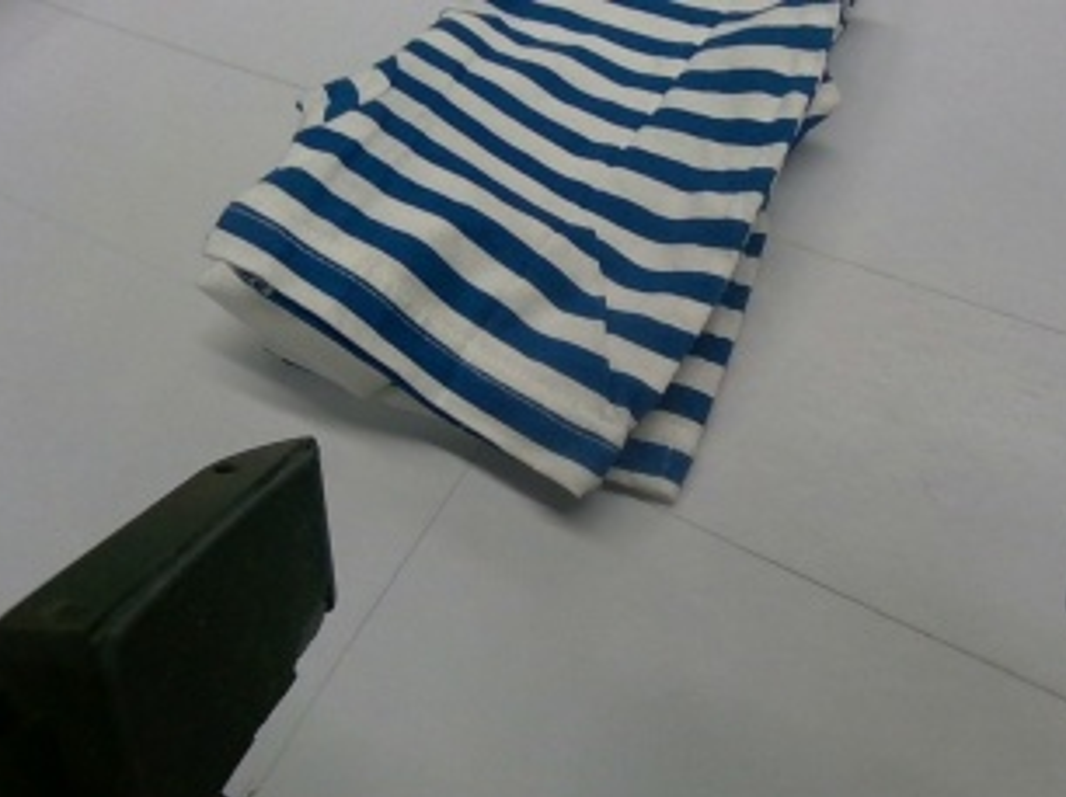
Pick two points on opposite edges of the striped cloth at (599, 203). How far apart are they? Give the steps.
Real size ≈ 13.9 cm
Endpoints: (316, 91), (756, 266)
Size in the image = √((756 - 316)² + (266 - 91)²) = 474 px
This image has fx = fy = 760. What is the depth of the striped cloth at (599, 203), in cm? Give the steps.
Distance = focal length × real size / size in the image = 760 × 13.9 / 474 = 22.3 cm
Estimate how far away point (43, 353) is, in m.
0.247
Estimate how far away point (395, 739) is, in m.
0.176
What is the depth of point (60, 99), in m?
0.312
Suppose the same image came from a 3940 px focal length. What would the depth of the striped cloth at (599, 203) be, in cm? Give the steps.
Distance = focal length × real size / size in the image = 3940 × 13.9 / 474 = 115.5 cm
